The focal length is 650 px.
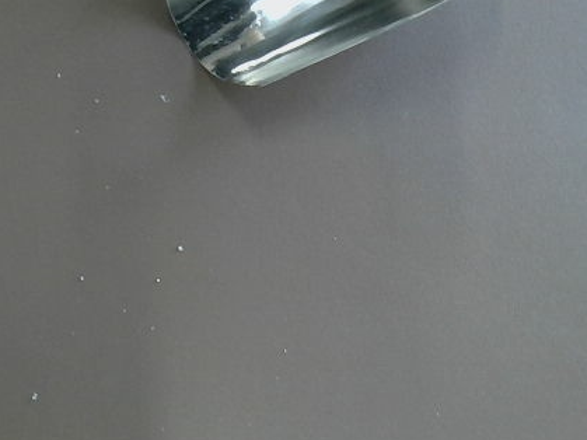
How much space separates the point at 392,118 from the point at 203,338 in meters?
0.122

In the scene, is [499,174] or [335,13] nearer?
[335,13]

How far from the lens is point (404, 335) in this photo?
278mm

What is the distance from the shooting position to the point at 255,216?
0.272 m

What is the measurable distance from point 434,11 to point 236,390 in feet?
0.589

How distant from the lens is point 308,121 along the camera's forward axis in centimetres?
27.3

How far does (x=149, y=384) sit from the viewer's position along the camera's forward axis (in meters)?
0.269

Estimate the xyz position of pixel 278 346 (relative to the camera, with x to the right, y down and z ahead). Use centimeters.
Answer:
(-0.7, 5.4, 27.4)

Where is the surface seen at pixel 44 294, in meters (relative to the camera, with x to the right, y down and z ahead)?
(-0.104, 0.031, 0.264)

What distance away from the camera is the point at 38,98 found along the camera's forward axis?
263mm

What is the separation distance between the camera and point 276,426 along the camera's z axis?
0.274 m

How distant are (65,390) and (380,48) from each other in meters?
0.195

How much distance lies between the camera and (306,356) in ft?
0.901

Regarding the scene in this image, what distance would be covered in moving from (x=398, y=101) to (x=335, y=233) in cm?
6.1

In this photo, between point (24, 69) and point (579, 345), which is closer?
point (24, 69)

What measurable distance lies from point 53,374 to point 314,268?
118 mm

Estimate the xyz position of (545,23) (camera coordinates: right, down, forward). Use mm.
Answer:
(106, -83, 281)

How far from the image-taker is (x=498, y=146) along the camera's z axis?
0.920ft

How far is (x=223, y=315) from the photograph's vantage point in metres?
0.271

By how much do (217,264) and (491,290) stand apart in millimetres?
116
